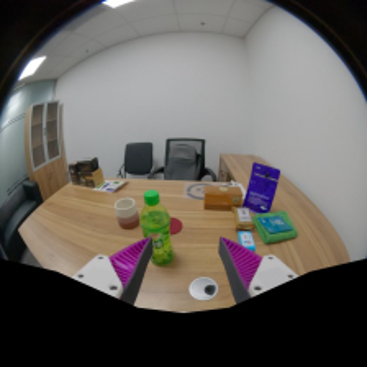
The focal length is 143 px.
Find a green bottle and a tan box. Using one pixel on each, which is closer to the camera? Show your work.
Green bottle: at (156, 231), depth: about 28.0 cm
Tan box: at (220, 197), depth: about 53.0 cm
Depths: 28.0 < 53.0
Closer to the camera: green bottle
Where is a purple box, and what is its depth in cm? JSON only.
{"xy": [262, 186], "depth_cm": 49.4}
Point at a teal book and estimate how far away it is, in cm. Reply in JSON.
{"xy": [274, 230], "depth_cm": 37.5}
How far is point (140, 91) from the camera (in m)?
1.497
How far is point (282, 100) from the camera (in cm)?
82.0
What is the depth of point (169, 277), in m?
0.290
